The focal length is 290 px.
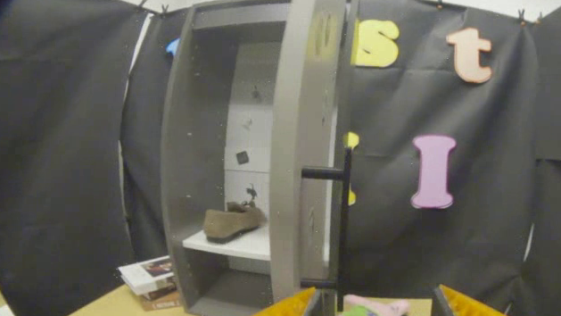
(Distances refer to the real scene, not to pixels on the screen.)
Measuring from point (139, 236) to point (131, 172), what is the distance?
0.33 m

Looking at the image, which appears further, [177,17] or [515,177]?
[177,17]

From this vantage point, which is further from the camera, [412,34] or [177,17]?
[177,17]

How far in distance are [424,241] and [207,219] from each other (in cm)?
83.5

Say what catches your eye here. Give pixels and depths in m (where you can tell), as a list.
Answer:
- handle (345, 212)
- shelf (235, 245): 0.670 m
- cabinet (195, 149): 0.747 m

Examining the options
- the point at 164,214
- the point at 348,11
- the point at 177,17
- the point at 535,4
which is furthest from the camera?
the point at 177,17

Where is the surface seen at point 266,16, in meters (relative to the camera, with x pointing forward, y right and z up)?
(0.590, -0.058, 0.360)

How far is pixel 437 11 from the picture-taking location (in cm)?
98.6

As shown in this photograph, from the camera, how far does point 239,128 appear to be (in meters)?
0.90

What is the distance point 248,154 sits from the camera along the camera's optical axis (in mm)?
893

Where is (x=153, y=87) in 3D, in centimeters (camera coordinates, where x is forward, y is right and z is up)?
(130.2, -64.2, 39.5)

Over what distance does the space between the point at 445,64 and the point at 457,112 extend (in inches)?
9.24

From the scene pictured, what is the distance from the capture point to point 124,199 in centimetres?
127.8

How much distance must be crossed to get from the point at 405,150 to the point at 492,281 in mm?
770

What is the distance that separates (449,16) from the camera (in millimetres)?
972

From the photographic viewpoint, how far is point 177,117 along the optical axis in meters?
0.65

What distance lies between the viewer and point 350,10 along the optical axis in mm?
529

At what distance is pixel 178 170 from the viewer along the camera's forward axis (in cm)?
67.8
